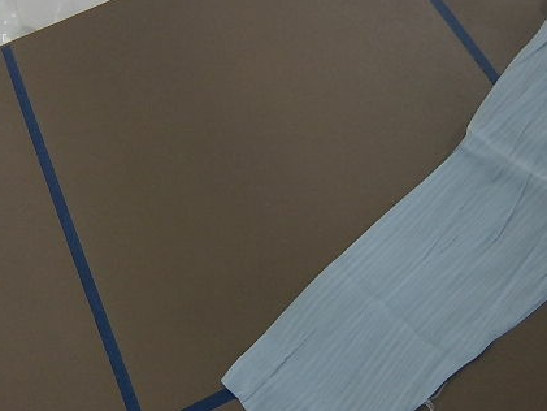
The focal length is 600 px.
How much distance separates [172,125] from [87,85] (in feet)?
0.32

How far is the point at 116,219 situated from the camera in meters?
0.52

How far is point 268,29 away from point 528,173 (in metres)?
0.27

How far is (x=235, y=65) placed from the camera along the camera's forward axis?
571 mm

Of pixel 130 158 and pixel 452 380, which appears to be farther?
pixel 130 158

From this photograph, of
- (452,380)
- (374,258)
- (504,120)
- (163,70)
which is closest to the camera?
(452,380)

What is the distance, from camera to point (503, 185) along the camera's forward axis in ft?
1.69

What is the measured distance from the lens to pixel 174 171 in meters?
0.53

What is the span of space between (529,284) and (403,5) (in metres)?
0.29

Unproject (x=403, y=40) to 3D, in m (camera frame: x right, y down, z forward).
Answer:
(0.123, -0.156, 0.572)

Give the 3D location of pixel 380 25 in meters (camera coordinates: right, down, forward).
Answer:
(0.102, -0.173, 0.580)

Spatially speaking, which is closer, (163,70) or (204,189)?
(204,189)

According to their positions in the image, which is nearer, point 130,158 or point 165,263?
point 165,263

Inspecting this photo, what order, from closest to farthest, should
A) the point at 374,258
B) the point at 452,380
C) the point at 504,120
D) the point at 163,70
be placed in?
1. the point at 452,380
2. the point at 374,258
3. the point at 504,120
4. the point at 163,70

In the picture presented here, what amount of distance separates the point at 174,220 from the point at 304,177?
118 millimetres

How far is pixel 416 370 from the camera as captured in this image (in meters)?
0.47

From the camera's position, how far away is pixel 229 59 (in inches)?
22.58

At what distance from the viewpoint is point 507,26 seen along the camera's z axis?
0.57m

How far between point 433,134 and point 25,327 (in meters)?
0.38

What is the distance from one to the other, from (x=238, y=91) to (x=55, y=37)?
19.8 cm

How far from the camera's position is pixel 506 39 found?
56.7cm

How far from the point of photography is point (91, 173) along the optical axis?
1.763 ft

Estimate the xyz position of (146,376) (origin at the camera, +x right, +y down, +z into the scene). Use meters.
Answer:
(-0.099, 0.133, 0.473)
